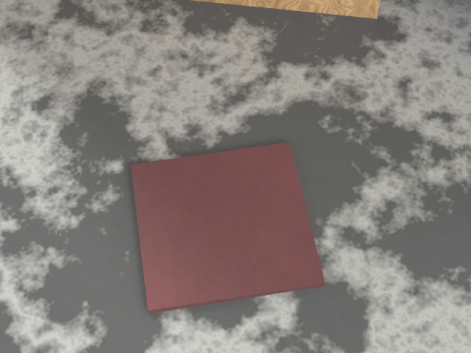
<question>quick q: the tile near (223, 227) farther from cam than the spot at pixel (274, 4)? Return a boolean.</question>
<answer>False</answer>
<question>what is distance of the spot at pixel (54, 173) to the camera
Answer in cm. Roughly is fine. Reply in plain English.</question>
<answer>Roughly 40 cm from the viewpoint.</answer>
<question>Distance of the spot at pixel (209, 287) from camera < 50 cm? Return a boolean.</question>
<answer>True</answer>
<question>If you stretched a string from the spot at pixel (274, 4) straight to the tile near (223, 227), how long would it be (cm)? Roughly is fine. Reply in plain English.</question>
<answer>I get 14 cm.</answer>
